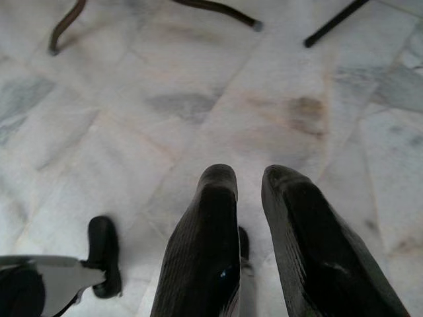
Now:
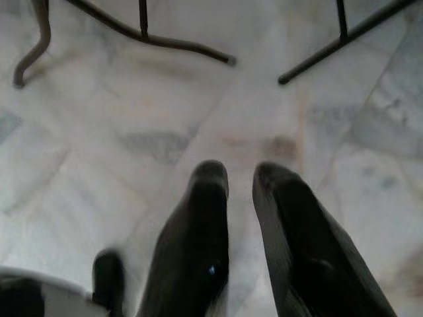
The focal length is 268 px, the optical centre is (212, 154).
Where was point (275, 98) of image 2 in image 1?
[301, 60]
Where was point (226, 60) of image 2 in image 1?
[252, 23]
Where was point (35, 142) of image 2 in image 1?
[66, 105]
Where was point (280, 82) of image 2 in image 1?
[305, 44]
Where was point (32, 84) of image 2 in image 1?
[65, 51]
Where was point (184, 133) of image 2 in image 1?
[210, 94]
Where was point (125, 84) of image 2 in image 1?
[152, 50]
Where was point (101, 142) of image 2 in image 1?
[129, 103]
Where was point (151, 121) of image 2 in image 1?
[178, 83]
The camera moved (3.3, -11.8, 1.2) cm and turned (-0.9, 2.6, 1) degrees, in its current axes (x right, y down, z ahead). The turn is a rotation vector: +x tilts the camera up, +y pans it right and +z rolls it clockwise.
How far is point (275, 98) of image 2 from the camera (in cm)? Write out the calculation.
In image 1: (301, 60)
Lens distortion: small
Corrected for the turn = (301, 60) rotated by (0.9, -2.6, -1) degrees = (286, 55)
Shift in y = 55 - 98 = -43 px
Pixels from centre = 55 - 154 = -99 px
Depth = (focal length * move down - pixels from centre * move ahead) / shift = (268 * (-11.8) - (-99) * 1.2) / (-43) = (-3162.4 - (-118.8)) / (-43) = -3043.6 / (-43) = 70.8 cm
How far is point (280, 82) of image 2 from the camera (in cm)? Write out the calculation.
In image 1: (305, 44)
Lens distortion: small
Corrected for the turn = (305, 44) rotated by (0.9, -2.6, -1) degrees = (290, 39)
Shift in y = 39 - 82 = -43 px
Pixels from centre = 39 - 154 = -115 px
Depth = (focal length * move down - pixels from centre * move ahead) / shift = (268 * (-11.8) - (-115) * 1.2) / (-43) = (-3162.4 - (-138)) / (-43) = -3024.4 / (-43) = 70.3 cm
